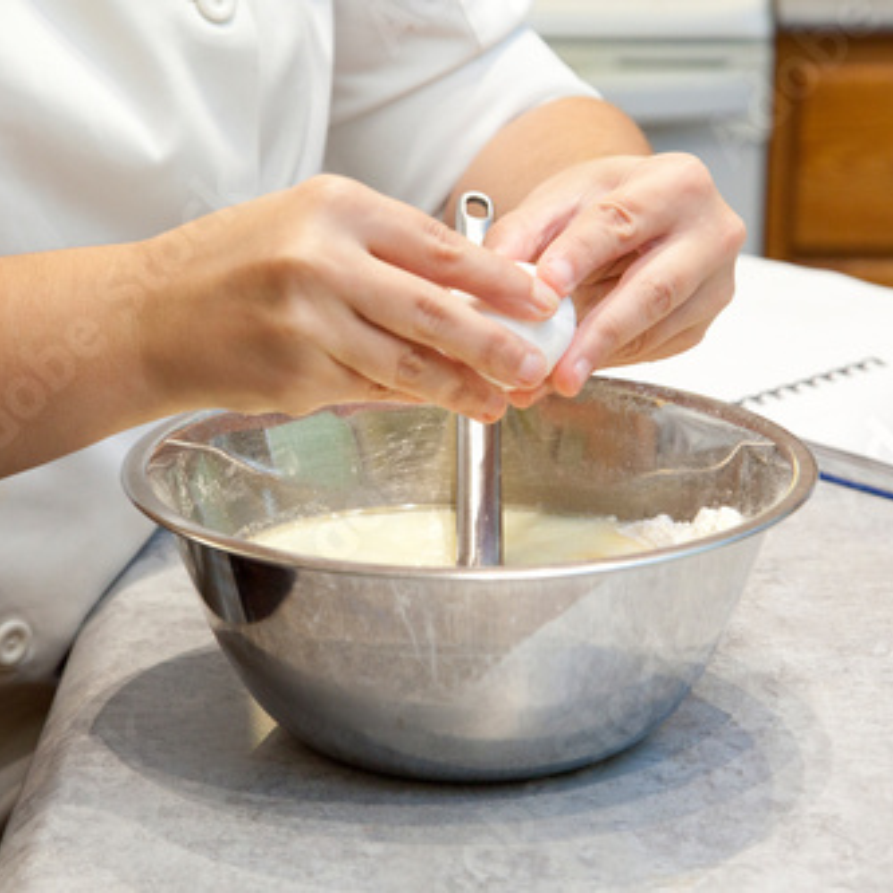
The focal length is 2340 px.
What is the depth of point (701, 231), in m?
1.04
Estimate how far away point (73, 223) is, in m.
1.17
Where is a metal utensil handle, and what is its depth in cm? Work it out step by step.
Location: (478, 441)
Edge pixels: (473, 194), (478, 564)
Apparent size = sqrt((478 - 473)^2 + (564 - 194)^2) = 370 px
Actual size ≈ 16.1 cm
Distance = focal length * actual size / apparent size = 2340 * 16.1 / 370 = 101.8 cm
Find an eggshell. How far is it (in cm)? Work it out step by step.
Location: (545, 328)
Edge pixels: (481, 307), (569, 341)
Apparent size = sqrt((569 - 481)^2 + (341 - 307)^2) = 94 px
Actual size ≈ 3.9 cm
Distance = focal length * actual size / apparent size = 2340 * 3.9 / 94 = 97.1 cm
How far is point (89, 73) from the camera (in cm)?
114.3
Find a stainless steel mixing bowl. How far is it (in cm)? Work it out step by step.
Location: (451, 620)
Edge pixels: (194, 577), (752, 561)
Apparent size = sqrt((752 - 194)^2 + (577 - 561)^2) = 558 px
Actual size ≈ 21.9 cm
Distance = focal length * actual size / apparent size = 2340 * 21.9 / 558 = 91.8 cm
